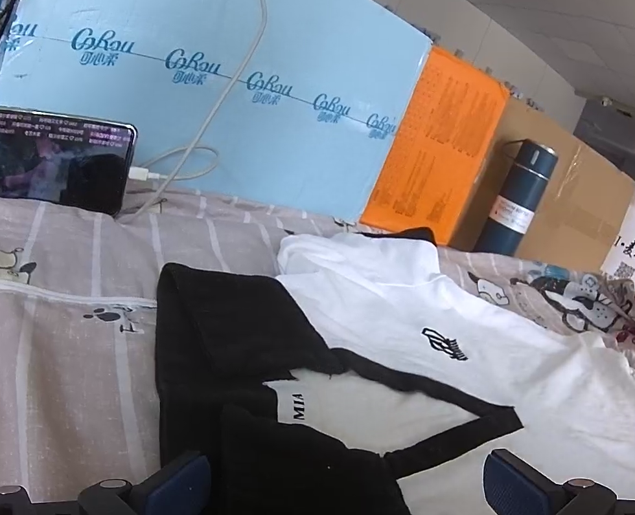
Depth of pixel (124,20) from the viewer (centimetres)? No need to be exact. 35
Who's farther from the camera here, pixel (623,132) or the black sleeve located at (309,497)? pixel (623,132)
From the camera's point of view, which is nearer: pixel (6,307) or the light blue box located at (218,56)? pixel (6,307)
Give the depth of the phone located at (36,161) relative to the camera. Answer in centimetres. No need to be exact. 32
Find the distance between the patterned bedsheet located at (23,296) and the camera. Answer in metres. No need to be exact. 0.22
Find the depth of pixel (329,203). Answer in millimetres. 595
